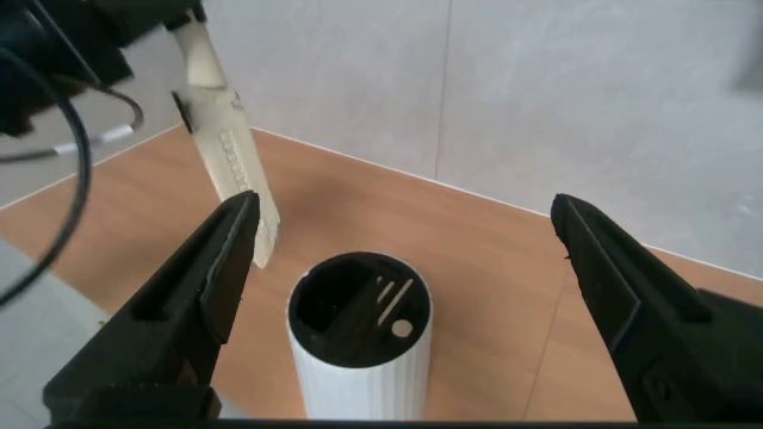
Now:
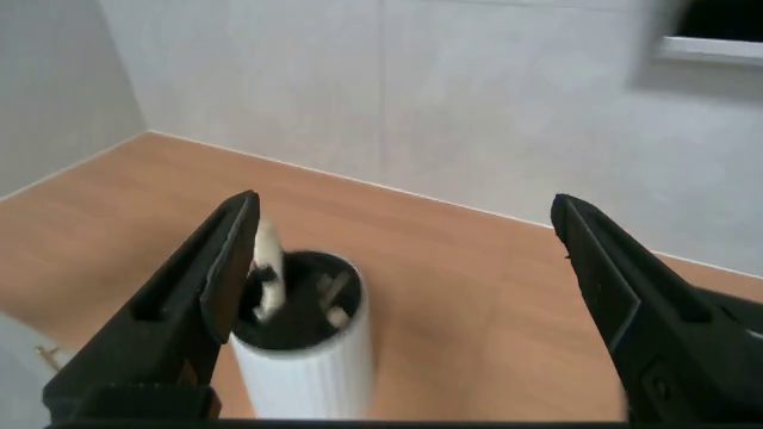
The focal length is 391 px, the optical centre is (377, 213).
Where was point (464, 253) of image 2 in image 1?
[522, 259]
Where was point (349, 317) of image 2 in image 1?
[413, 326]
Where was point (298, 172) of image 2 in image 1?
[350, 163]
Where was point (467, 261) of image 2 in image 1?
[526, 268]
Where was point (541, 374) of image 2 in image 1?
[606, 399]
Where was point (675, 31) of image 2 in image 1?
out of view
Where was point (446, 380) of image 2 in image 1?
[501, 395]
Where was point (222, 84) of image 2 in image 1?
[280, 70]
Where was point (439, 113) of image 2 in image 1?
[505, 110]
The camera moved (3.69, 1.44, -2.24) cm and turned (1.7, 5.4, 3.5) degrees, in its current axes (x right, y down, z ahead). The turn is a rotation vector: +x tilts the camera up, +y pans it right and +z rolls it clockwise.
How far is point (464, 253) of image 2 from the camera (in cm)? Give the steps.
Match in image 1: (522, 259)
Lens distortion: small
With the camera's turn undone = (522, 259) rotated by (-1.7, -5.4, -3.5) degrees = (485, 262)
Shift in x = 485 - 464 = 21 px
Pixels from centre = 485 - 377 = 108 px
Depth = (focal length * move right - pixels from centre * move ahead) / shift = (391 * 3.69 - 108 * (-2.24)) / 21 = (1442.79 - (-241.92)) / 21 = 1684.71 / 21 = 80.2 cm
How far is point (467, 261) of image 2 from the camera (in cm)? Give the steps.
Match in image 1: (526, 268)
Lens distortion: small
With the camera's turn undone = (526, 268) rotated by (-1.7, -5.4, -3.5) degrees = (489, 270)
Shift in x = 489 - 467 = 22 px
Pixels from centre = 489 - 377 = 112 px
Depth = (focal length * move right - pixels from centre * move ahead) / shift = (391 * 3.69 - 112 * (-2.24)) / 22 = (1442.79 - (-250.88)) / 22 = 1693.67 / 22 = 77.0 cm
